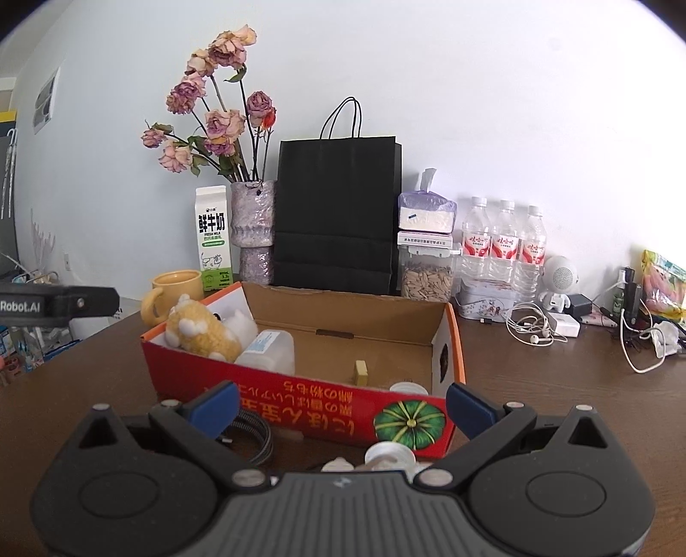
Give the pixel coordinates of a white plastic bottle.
270,349
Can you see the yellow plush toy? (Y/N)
Y.
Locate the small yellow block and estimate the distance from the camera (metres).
361,371, 0.356 meters
